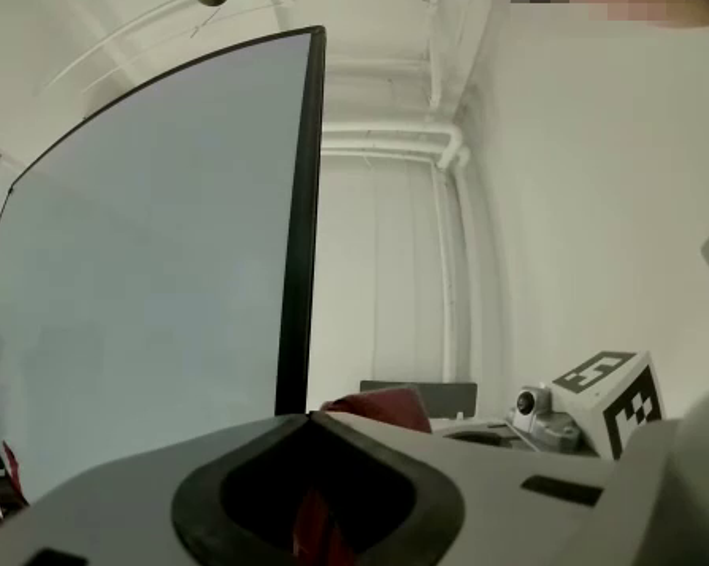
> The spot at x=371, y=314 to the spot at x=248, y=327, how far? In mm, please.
1648 millimeters
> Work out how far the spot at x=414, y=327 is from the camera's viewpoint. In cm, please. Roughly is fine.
178 centimeters
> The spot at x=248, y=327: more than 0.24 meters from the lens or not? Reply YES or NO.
NO
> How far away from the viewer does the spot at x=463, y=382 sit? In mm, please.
1564 millimeters
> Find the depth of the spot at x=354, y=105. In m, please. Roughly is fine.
2.13 meters
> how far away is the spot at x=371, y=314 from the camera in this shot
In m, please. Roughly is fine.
1.79 meters
